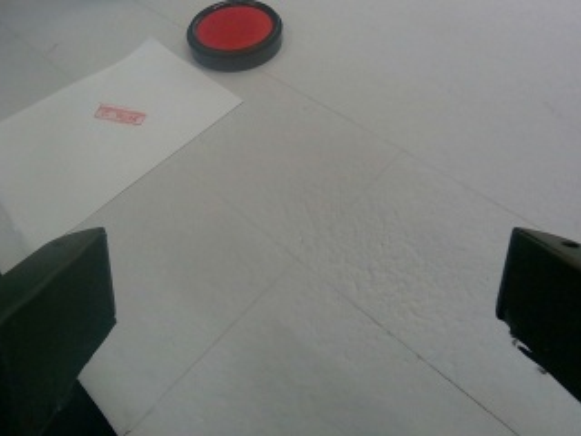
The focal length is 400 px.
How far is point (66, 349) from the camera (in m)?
0.07
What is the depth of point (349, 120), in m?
0.24
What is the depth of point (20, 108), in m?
0.27
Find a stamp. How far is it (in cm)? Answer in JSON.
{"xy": [109, 113], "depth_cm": 26.0}
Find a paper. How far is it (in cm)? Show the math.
Pixel: (60, 157)
Endpoints: (0, 199), (188, 65)
Span in pixels = sqrt((188 - 0)**2 + (199 - 65)**2) = 231 px
Physical span ~ 14.8 cm
Depth = focal length * physical span / span in pixels = 400 * 14.8 / 231 = 25.6 cm
